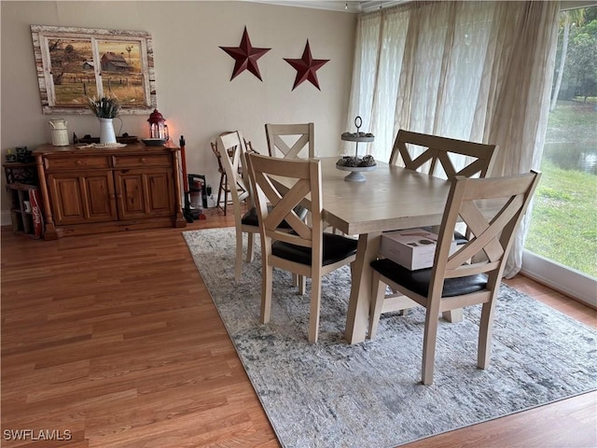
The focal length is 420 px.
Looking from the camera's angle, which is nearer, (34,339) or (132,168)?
(34,339)

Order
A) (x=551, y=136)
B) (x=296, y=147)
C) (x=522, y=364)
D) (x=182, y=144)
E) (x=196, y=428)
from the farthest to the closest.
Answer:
1. (x=182, y=144)
2. (x=296, y=147)
3. (x=551, y=136)
4. (x=522, y=364)
5. (x=196, y=428)

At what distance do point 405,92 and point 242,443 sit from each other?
3484mm

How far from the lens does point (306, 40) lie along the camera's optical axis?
4828 millimetres

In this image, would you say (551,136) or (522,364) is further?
(551,136)

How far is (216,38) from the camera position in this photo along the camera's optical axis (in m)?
4.48

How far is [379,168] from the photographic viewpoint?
122 inches

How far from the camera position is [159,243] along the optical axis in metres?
3.76

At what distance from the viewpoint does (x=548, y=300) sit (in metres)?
2.79

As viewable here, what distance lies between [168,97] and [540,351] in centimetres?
404

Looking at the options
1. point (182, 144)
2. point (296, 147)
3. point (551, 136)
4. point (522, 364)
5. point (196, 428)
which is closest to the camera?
point (196, 428)

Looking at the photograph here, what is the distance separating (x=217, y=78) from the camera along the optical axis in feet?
15.1

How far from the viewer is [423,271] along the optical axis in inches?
79.5

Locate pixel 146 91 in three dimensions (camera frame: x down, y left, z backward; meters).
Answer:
(-1.38, 1.57, -4.35)

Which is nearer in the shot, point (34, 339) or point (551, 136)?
point (34, 339)

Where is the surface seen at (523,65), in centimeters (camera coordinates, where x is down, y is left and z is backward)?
(-108, -154, -287)

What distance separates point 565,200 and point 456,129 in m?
1.03

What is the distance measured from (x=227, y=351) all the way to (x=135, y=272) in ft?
4.28

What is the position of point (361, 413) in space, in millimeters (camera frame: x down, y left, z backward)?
(811, -270, -1799)

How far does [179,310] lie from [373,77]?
11.2ft

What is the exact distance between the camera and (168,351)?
2.22 meters

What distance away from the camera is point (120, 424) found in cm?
174

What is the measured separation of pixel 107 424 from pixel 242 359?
661 mm
